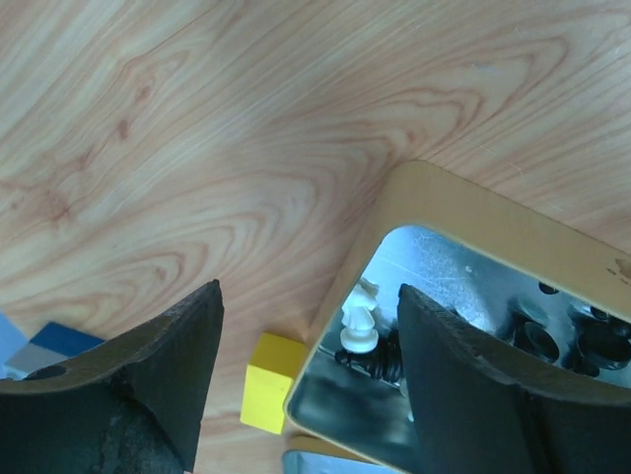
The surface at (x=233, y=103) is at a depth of 0.172 m.
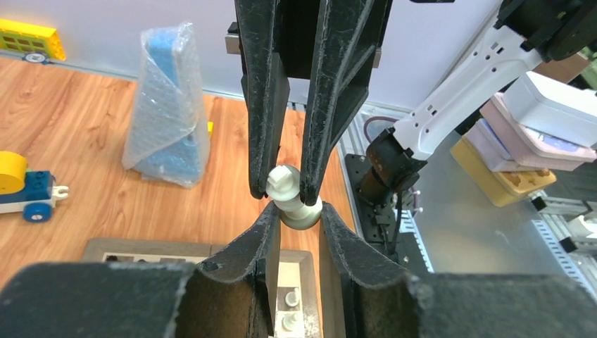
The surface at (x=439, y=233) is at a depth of 0.580 m.
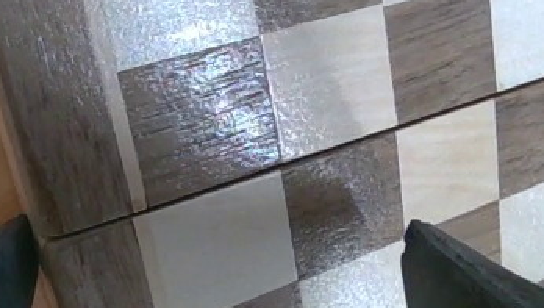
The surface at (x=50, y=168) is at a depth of 0.133 m.
